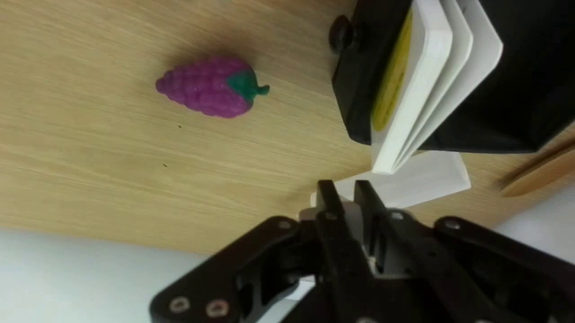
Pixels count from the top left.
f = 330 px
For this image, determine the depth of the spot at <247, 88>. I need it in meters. 0.235 m or so.
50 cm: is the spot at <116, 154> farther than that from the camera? No
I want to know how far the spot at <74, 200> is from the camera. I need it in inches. Estimated at 15.6 in.
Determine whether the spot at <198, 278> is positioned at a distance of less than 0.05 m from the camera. No
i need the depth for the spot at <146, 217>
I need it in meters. The camera is 0.435 m from the spot at <146, 217>.
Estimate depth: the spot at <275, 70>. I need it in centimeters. It's about 26.8 cm away.
